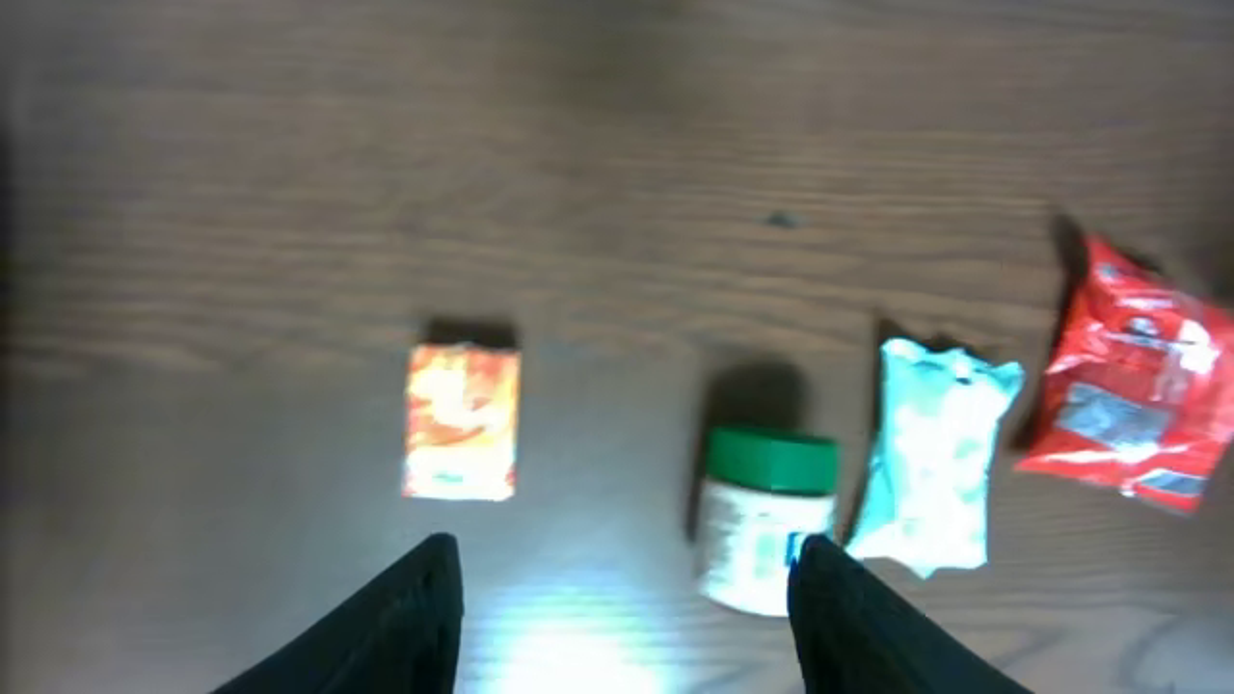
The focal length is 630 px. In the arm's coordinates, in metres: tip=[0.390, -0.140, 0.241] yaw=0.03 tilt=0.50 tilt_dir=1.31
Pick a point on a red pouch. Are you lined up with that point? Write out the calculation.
Red pouch: pixel (1138, 386)
Going straight down, the gripper lands at: (546, 419)
Gap right in the picture ≈ 0.331 m
Gap up in the picture ≈ 0.021 m
Picture right, in the arm's axes = (cos(yaw), sin(yaw)) = (cos(0.03), sin(0.03)) = (1.000, 0.030)
Picture up, in the arm's axes = (-sin(yaw), cos(yaw)) = (-0.030, 1.000)
Move = gap right × picture right + gap up × picture up = 0.331 × (1.000, 0.030) + 0.021 × (-0.030, 1.000) = (0.330, 0.031) m
Goal = tip + move = (0.390, -0.140) + (0.330, 0.031) = (0.720, -0.109) m
Length of the move = √(0.330² + 0.031²) = 0.331 m
Lined up (within 0.02 m)? 0.331 ≥ 0.02, so no
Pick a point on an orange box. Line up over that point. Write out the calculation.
Orange box: pixel (459, 374)
Going straight down, the gripper lands at: (546, 419)
Gap right in the picture ≈ -0.044 m
Gap up in the picture ≈ 0.025 m
Picture right, in the arm's axes = (cos(yaw), sin(yaw)) = (cos(0.03), sin(0.03)) = (1.000, 0.030)
Picture up, in the arm's axes = (-sin(yaw), cos(yaw)) = (-0.030, 1.000)
Move = gap right × picture right + gap up × picture up = -0.044 × (1.000, 0.030) + 0.025 × (-0.030, 1.000) = (-0.045, 0.024) m
Goal = tip + move = (0.390, -0.140) + (-0.045, 0.024) = (0.345, -0.116) m
Length of the move = √((-0.045)² + 0.024²) = 0.051 m
Lined up before moving (within 0.02 m)? 0.051 ≥ 0.02, so no
